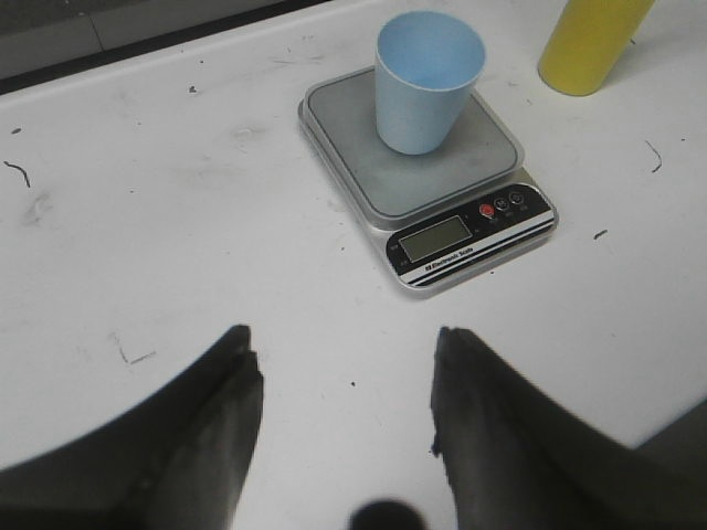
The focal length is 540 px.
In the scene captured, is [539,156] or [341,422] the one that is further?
[539,156]

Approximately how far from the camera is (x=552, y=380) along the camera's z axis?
38.2 centimetres

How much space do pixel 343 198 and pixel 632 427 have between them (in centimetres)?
26.6

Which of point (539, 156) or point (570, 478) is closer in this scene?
point (570, 478)

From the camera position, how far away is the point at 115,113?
0.47 metres

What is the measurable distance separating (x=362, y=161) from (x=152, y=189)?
0.556 ft

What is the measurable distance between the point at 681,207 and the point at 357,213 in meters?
0.28

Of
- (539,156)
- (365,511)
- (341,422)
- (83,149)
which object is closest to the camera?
(365,511)

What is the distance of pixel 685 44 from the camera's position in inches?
22.65

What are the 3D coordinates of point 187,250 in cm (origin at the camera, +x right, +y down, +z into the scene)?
(-12.6, 0.7, 41.0)

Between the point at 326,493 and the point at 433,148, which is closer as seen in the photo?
the point at 326,493

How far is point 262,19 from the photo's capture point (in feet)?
1.78

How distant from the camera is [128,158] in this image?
448mm

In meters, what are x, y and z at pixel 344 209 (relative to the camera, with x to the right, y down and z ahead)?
(-0.008, -0.025, 0.439)

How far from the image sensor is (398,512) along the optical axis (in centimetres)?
33.3

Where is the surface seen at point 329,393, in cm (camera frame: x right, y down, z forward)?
(-1.7, 10.3, 36.5)

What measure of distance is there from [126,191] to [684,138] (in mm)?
496

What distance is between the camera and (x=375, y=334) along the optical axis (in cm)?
38.9

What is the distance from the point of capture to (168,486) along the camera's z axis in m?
0.07

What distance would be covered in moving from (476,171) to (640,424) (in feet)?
0.69

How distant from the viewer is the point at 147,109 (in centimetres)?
47.5

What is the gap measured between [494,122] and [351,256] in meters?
0.17

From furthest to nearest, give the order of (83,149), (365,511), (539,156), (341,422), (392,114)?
1. (539,156)
2. (83,149)
3. (392,114)
4. (341,422)
5. (365,511)
